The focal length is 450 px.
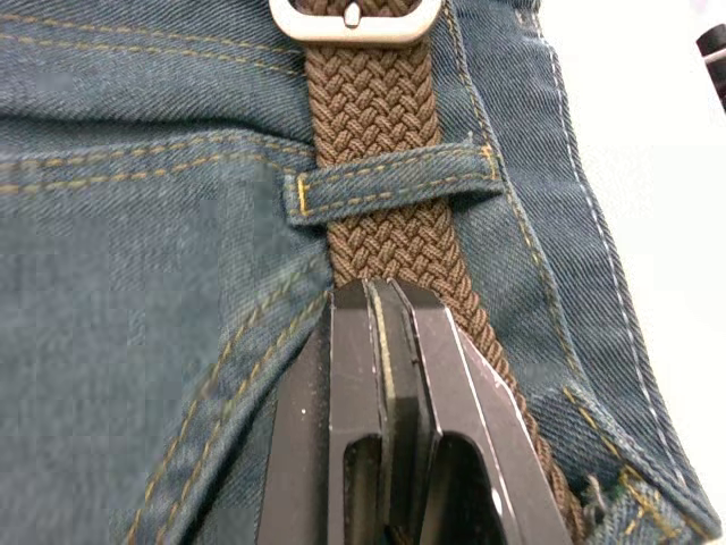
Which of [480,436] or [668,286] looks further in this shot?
[668,286]

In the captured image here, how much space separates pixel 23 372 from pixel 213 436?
0.034 meters

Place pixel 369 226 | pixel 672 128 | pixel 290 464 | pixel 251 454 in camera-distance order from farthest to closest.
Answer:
pixel 672 128, pixel 369 226, pixel 251 454, pixel 290 464

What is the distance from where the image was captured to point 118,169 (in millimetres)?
90

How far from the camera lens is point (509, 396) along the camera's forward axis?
2.41 inches

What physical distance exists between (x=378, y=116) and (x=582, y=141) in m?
0.057

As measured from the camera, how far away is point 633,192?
4.58 inches

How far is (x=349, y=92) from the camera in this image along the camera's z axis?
0.103 meters

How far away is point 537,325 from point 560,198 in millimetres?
34

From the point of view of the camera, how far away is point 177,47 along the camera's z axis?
0.328 ft

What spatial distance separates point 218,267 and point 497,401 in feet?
0.193

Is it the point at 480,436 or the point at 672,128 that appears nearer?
the point at 480,436

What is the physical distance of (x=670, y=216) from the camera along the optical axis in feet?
0.383

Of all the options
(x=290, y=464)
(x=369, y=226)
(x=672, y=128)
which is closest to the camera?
(x=290, y=464)

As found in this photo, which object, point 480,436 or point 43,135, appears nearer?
point 480,436

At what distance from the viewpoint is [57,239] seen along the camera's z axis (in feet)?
0.275

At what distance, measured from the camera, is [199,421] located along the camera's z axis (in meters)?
0.079

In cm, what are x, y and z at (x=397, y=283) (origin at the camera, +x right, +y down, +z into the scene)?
(0.8, 0.2, 8.3)

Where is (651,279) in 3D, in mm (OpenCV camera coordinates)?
(73, 2, 108)

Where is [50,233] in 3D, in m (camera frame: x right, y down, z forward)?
(-0.057, -0.007, 0.084)

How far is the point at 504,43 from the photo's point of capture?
12.4 centimetres

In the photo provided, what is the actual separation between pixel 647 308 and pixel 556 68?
0.228 feet

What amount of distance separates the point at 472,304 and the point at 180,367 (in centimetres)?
5.8
